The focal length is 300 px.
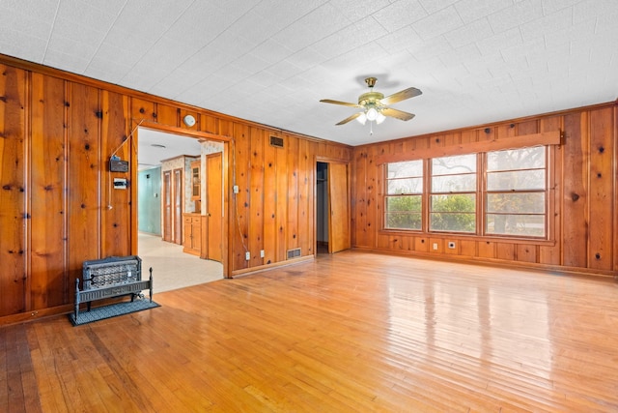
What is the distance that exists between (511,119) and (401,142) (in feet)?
6.63

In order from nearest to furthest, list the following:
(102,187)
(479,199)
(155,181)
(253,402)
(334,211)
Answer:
1. (253,402)
2. (102,187)
3. (479,199)
4. (334,211)
5. (155,181)

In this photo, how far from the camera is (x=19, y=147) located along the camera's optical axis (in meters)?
2.88

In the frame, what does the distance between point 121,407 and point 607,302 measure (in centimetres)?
470

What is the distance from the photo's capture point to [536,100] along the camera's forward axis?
4121mm

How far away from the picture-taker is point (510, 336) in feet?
8.23

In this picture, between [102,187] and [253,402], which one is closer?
[253,402]

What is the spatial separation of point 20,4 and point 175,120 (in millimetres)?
1978

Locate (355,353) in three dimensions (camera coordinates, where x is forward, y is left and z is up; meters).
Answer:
(2.24, -0.35, -1.11)

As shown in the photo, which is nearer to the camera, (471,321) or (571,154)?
(471,321)

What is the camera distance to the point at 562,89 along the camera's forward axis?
3.74 m

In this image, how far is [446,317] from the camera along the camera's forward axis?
292 cm

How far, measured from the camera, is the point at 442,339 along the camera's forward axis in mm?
2463

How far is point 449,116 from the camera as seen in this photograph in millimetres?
4809

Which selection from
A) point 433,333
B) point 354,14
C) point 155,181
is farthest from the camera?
point 155,181

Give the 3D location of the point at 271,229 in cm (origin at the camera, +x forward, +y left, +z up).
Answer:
(539, 68, -42)

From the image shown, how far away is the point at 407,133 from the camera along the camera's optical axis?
19.7 feet

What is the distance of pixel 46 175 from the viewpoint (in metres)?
3.03

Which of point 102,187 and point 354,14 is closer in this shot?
point 354,14

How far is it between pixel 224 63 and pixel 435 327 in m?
3.24

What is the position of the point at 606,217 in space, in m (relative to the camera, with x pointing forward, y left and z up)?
(4.44, -4.47, -0.16)

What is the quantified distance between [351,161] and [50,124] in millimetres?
5628

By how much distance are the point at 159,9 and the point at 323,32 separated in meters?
1.22
